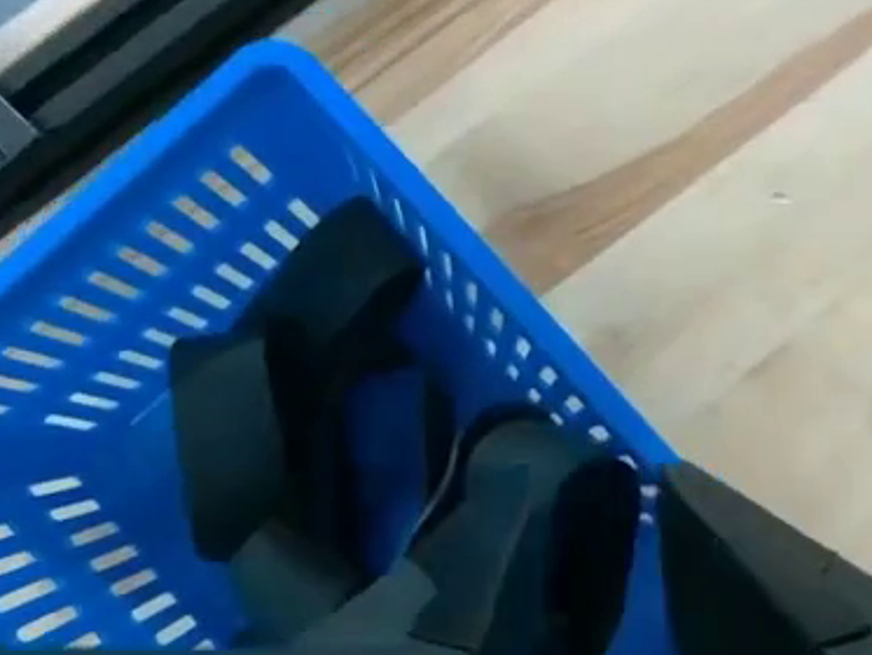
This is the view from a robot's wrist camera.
[request] how far is the blue basket located at 61,340 off the gripper line vertically in the hand cam
Give it in centimetres. Number only. Count up as positive.
[reply] +1.0
[request] Estimate the camera's range to the blue basket located at 61,340. Give it in centimetres. Number only.
[reply] 14.8
